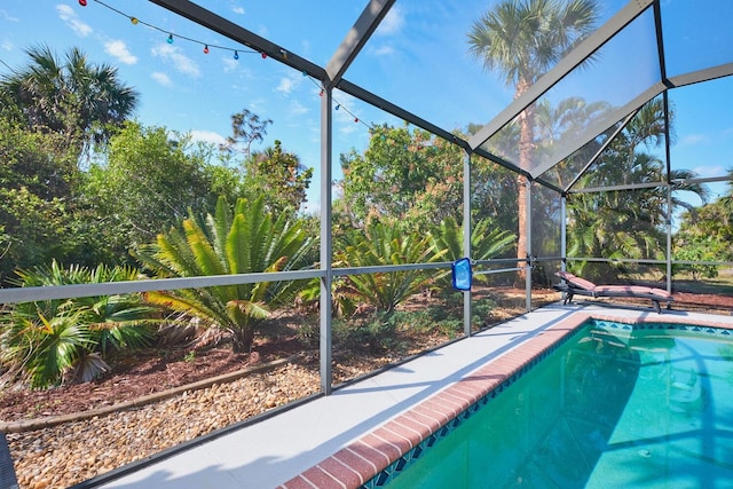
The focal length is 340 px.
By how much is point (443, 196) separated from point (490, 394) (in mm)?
6468

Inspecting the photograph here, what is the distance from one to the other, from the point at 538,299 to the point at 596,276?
5.63ft

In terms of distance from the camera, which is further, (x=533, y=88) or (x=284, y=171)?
(x=284, y=171)

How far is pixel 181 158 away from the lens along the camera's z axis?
594 centimetres

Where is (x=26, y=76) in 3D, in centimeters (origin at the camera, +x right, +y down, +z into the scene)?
(-765, -379, 774)

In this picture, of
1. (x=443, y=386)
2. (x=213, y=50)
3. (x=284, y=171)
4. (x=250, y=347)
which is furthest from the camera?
(x=284, y=171)

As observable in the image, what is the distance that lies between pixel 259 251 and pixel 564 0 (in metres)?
4.20

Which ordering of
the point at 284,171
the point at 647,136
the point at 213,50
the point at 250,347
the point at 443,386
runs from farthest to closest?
1. the point at 284,171
2. the point at 647,136
3. the point at 250,347
4. the point at 443,386
5. the point at 213,50

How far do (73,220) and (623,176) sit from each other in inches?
424

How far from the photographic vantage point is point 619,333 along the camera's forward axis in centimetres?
581

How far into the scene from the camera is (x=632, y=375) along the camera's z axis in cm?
420

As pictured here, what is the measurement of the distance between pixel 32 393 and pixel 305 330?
2509 millimetres

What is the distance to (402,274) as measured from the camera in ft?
18.0

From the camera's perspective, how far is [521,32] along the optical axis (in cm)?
371

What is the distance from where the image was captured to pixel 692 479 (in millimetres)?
2340

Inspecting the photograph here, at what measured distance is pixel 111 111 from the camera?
1016cm

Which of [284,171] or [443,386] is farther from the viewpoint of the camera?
[284,171]

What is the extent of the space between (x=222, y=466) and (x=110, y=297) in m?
2.43

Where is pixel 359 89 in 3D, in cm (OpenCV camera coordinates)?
(-7, -142, 316)

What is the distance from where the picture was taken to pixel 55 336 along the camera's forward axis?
10.0 feet

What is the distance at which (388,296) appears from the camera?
5.55 meters

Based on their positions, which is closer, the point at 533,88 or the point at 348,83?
the point at 348,83

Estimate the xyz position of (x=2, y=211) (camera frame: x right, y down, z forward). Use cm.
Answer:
(-468, -43, 442)
